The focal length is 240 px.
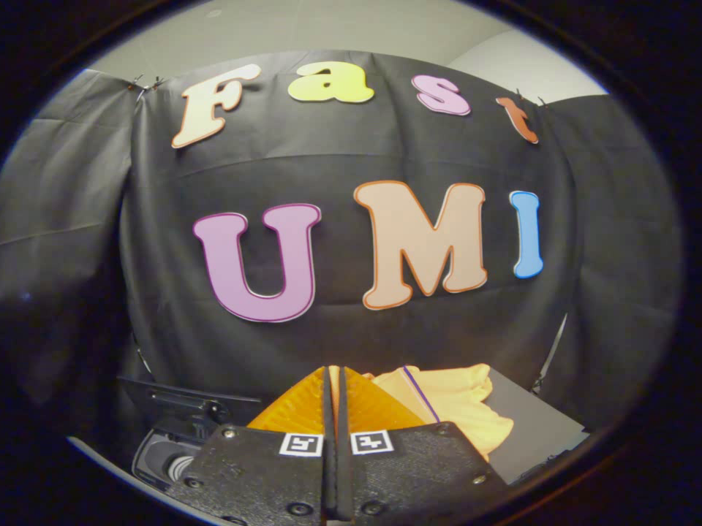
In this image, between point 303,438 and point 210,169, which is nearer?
point 303,438

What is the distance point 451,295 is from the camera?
0.53 meters

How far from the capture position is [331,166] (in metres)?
0.47

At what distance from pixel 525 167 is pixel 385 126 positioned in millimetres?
454

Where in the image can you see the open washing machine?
(172, 452)

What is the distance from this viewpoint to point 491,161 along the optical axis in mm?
516

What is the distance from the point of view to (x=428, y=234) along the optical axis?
1.658 feet

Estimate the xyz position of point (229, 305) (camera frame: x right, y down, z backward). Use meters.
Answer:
(-0.278, 0.111, -0.494)

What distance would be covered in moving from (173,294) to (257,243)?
27.9cm

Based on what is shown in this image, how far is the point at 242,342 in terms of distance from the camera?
508mm

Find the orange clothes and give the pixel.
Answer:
(449, 402)

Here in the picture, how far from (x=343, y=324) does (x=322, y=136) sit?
0.49 meters

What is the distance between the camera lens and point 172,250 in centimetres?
46.6

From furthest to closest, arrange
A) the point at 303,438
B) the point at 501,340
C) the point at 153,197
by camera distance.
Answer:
the point at 501,340 → the point at 153,197 → the point at 303,438

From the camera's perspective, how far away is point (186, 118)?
41.1cm

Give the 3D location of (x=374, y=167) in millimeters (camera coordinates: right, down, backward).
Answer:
(52, -239, -485)

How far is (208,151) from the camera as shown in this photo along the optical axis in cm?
44.0

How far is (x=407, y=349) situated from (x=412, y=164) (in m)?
0.50
